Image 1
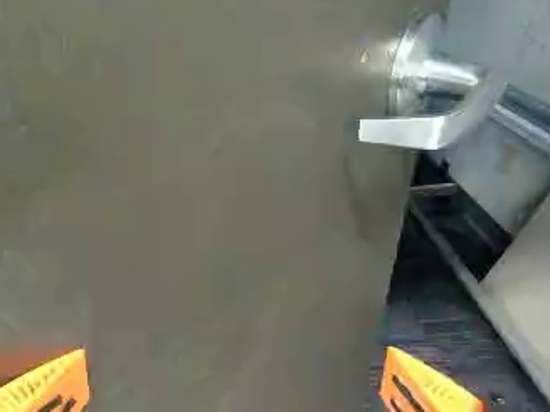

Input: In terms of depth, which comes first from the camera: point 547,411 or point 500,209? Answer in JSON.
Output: {"result": "point 547,411"}
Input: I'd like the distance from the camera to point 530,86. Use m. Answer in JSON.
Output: {"result_m": 1.14}
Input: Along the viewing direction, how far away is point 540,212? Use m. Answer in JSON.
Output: {"result_m": 1.32}
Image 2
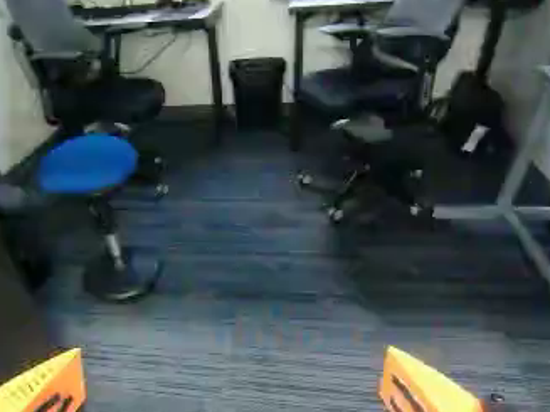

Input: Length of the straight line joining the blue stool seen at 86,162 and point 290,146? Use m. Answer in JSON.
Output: {"result_m": 1.57}
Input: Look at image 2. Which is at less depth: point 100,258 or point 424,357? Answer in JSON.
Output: {"result": "point 424,357"}
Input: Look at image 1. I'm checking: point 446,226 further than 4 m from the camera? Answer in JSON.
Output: {"result": false}
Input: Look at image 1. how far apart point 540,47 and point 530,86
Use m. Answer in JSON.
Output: {"result_m": 0.09}
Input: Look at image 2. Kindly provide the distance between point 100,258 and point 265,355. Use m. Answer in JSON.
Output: {"result_m": 0.83}
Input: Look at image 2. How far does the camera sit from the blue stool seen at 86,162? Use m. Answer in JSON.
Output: {"result_m": 1.28}
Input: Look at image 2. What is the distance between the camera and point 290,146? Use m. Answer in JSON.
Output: {"result_m": 2.67}
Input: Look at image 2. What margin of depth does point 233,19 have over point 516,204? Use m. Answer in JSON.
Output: {"result_m": 0.86}
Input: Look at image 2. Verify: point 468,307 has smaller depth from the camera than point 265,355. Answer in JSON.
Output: {"result": false}
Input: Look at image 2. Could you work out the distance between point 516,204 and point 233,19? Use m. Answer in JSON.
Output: {"result_m": 2.03}
